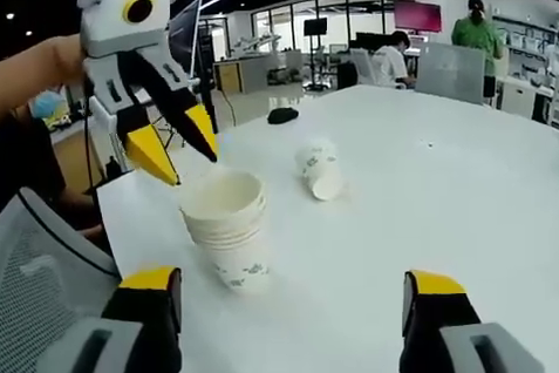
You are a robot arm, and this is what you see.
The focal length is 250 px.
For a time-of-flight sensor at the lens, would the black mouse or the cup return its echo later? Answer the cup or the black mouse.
The black mouse

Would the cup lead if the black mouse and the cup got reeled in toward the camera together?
Yes

